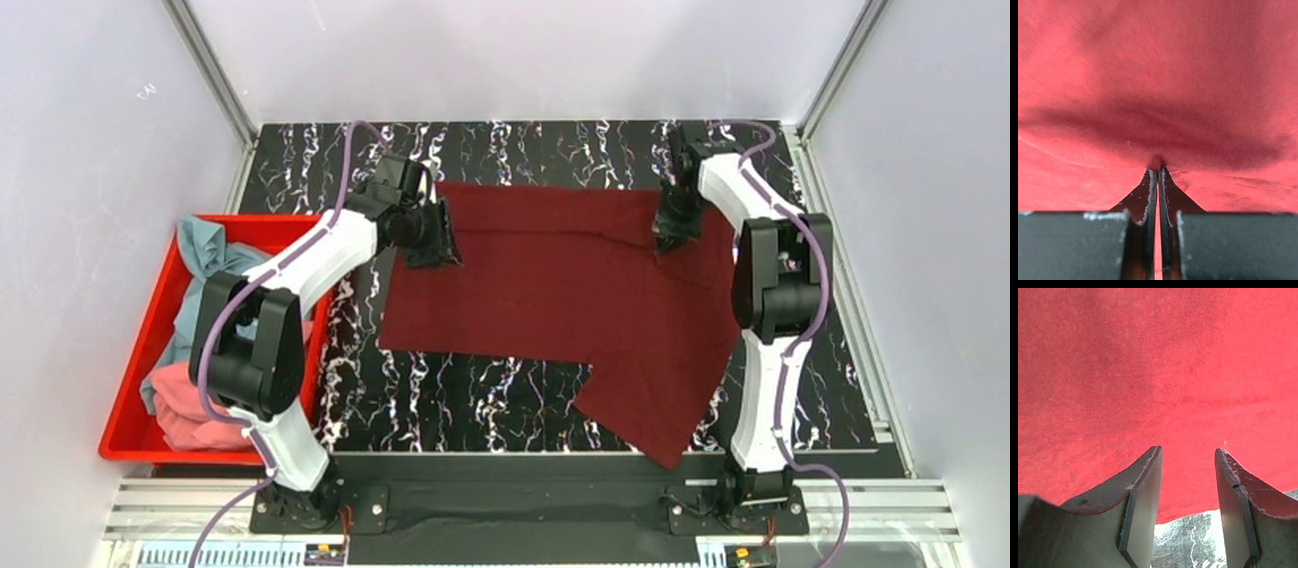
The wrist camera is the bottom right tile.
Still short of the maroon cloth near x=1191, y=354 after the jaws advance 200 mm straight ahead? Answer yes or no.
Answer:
no
